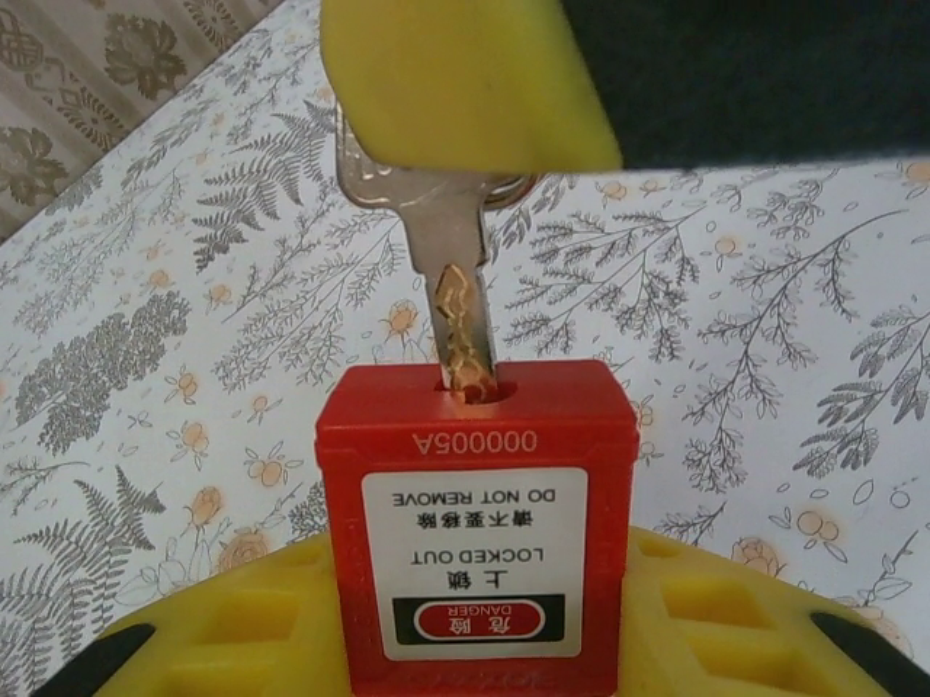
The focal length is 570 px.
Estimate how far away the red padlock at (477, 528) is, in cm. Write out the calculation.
True span ~ 3.6 cm
Edge pixels: (332, 528), (627, 528)
Span in pixels = 627 - 332 = 295 px
Depth = focal length * true span / span in pixels = 570 * 3.6 / 295 = 7.0 cm
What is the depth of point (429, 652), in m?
0.07
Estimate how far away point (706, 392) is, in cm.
24.3
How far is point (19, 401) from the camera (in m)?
0.36
